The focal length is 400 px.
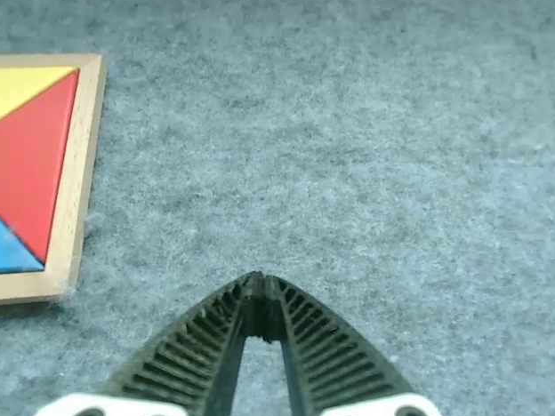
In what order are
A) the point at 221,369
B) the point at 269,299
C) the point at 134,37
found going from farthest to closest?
the point at 134,37 → the point at 269,299 → the point at 221,369

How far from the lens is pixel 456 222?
18.2cm

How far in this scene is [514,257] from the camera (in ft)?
0.578

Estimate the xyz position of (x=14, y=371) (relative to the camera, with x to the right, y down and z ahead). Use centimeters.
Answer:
(-9.6, 6.0, 15.0)

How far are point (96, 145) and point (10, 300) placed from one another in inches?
3.02

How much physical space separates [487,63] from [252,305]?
0.204 m

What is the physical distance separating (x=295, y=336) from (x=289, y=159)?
0.365 ft

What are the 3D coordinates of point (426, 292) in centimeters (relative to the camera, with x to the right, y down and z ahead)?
(6.3, 3.6, 16.8)

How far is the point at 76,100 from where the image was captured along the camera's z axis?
0.633 ft

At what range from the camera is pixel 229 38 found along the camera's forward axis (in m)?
0.226

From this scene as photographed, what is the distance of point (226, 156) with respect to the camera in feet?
0.634

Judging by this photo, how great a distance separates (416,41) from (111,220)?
0.633 ft

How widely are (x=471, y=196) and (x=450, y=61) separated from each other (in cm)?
8.7

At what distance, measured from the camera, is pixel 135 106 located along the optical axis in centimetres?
20.4

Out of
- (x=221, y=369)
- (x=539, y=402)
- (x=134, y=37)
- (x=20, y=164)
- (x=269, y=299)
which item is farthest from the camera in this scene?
(x=134, y=37)

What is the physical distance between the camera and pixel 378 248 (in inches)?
6.91

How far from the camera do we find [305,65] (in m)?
0.221

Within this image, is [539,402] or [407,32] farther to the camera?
[407,32]

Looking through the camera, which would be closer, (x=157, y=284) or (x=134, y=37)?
(x=157, y=284)

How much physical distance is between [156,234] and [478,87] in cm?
18.6

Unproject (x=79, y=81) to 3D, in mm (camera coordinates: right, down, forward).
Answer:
(-95, -61, 197)

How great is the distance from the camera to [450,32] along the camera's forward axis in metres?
0.237

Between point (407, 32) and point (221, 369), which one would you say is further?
point (407, 32)
